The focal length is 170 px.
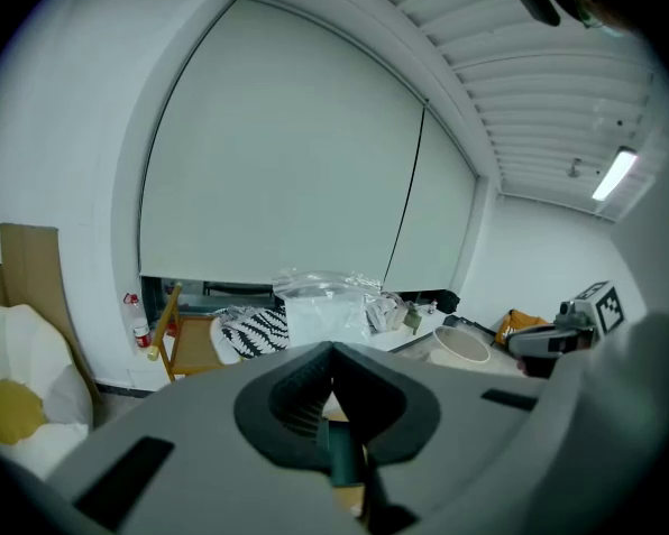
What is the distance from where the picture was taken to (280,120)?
702 millimetres

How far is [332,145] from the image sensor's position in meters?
0.89

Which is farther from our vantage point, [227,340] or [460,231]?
[460,231]

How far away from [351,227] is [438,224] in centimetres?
121.8

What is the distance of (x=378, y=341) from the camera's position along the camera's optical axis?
1.44 meters

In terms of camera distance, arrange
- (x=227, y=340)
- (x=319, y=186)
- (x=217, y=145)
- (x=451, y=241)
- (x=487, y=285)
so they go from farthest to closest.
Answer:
(x=487, y=285) > (x=451, y=241) > (x=319, y=186) > (x=217, y=145) > (x=227, y=340)

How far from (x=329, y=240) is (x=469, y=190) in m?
2.41

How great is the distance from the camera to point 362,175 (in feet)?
3.46

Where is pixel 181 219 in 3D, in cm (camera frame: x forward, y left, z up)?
(63.9, 74.3, 22.9)

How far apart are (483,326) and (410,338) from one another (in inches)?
87.45

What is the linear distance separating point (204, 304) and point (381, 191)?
1655 mm

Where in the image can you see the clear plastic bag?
(315,305)

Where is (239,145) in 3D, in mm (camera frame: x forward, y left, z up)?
(660, 468, 603)

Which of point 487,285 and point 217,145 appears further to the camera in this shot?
point 487,285

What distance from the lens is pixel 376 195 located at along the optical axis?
1.17 meters

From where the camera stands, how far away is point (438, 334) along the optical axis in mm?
1493

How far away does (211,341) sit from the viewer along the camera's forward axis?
548 mm

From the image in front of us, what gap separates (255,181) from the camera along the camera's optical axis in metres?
0.76
